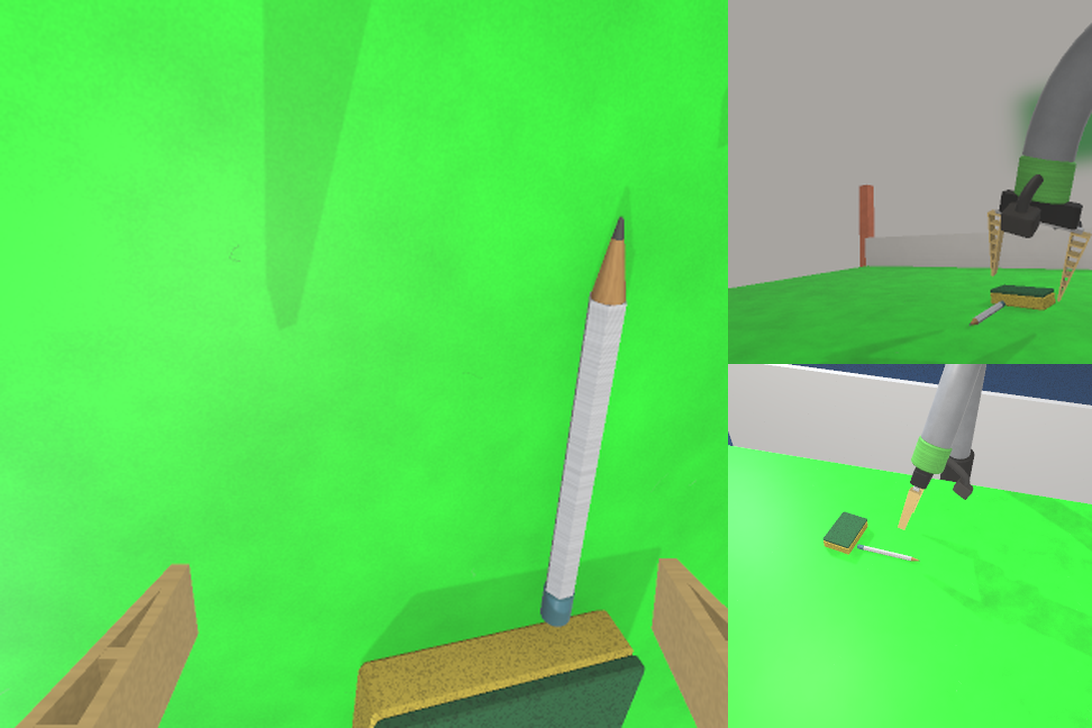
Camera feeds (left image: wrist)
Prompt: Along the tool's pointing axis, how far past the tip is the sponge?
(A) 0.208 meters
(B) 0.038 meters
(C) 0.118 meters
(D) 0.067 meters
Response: D

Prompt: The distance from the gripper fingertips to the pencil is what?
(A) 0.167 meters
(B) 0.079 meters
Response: B

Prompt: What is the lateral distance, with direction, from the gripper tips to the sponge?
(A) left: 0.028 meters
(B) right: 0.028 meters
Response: B

